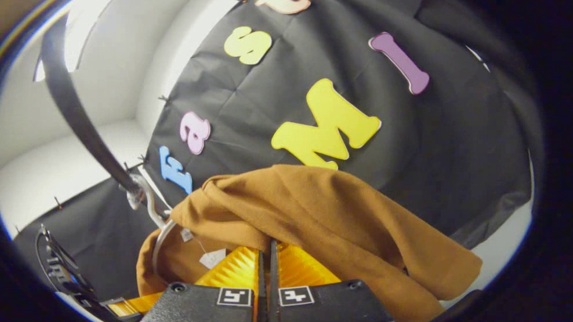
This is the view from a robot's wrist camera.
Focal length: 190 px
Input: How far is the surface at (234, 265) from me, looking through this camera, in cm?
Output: 9.6 cm
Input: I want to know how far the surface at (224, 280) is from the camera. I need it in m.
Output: 0.078 m
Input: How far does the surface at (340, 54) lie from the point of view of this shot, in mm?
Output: 568 mm
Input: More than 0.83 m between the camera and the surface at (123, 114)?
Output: Yes
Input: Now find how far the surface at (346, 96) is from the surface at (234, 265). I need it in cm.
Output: 65.3 cm
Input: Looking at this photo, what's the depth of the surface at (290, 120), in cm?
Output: 68.9 cm
